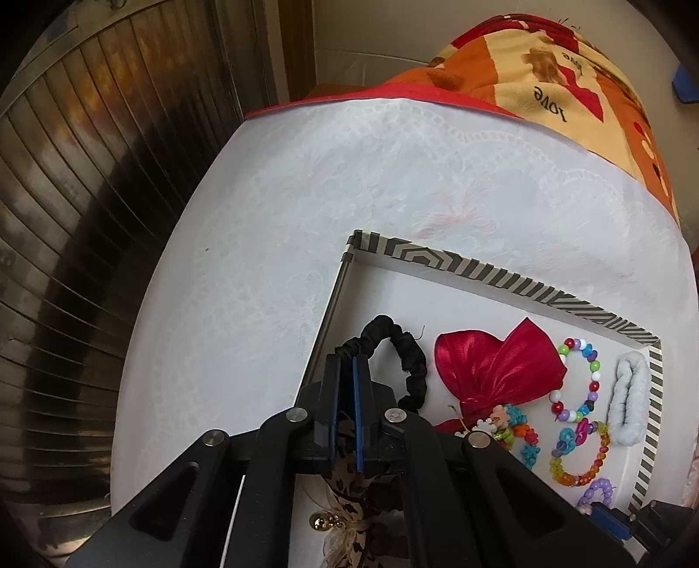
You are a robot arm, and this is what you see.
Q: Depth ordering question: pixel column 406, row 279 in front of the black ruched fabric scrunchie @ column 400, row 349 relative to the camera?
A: no
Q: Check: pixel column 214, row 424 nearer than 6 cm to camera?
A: no
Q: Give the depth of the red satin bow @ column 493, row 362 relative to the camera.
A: 13.2 cm
